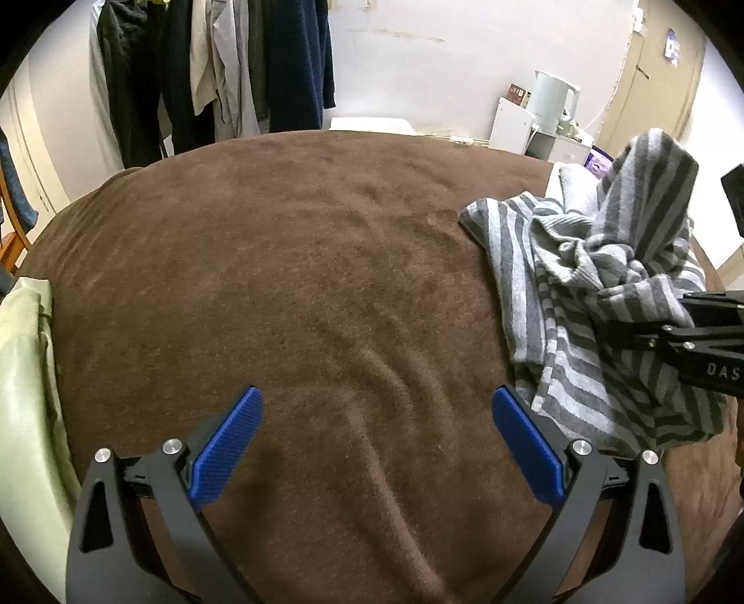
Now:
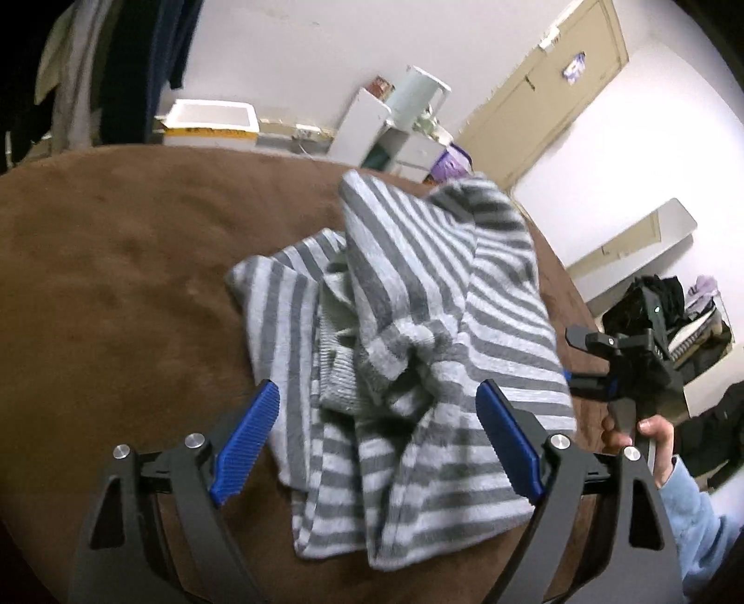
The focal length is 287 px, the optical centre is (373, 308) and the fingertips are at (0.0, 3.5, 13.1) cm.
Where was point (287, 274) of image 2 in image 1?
[509, 212]
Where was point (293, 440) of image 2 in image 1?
[531, 318]
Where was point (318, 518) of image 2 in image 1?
[556, 380]
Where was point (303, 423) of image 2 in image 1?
[538, 308]
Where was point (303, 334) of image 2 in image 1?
[527, 254]
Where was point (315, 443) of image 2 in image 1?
[549, 321]
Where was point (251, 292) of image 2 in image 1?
[488, 217]
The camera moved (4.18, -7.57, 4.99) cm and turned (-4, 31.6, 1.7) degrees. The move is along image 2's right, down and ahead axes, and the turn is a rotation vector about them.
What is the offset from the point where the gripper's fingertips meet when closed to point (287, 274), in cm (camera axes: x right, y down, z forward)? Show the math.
In image 1: (509, 212)
Lens distortion: too large to triangulate
Depth ≈ 18.5 cm
Right of the camera ≈ -5.7 cm
Down from the camera ≈ -2.2 cm
Offset = (right, down, depth) − fingertips = (-5.7, -2.2, 18.5) − (0.0, 3.5, 13.1) = (-5.7, -5.7, 5.4) cm
Between the fingers? no
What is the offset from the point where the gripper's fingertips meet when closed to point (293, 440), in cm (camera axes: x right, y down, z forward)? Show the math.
In image 1: (531, 318)
Lens distortion: too large to triangulate
Depth ≈ 14.3 cm
Right of the camera ≈ -4.5 cm
Down from the camera ≈ 7.3 cm
Offset = (right, down, depth) − fingertips = (-4.5, 7.3, 14.3) − (0.0, 3.5, 13.1) = (-4.5, 3.8, 1.2) cm
Between the fingers? no
